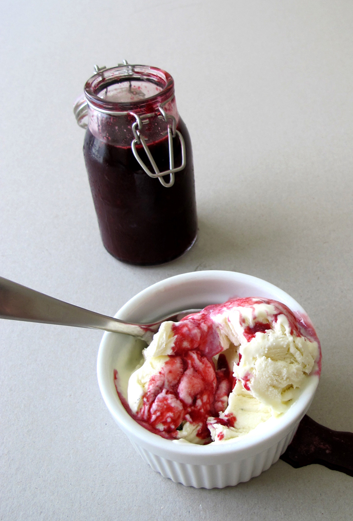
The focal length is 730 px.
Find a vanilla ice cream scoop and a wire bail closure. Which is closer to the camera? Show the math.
Vanilla ice cream scoop: pixel (223, 371), depth ≈ 30.1 cm
Wire bail closure: pixel (138, 129), depth ≈ 33.6 cm
Compare the depths: 30.1 < 33.6
Closer to the camera: vanilla ice cream scoop
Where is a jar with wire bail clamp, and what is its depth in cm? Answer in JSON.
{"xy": [138, 163], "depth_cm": 34.6}
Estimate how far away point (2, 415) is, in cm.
33.5
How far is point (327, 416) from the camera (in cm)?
31.5
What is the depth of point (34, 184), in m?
0.469
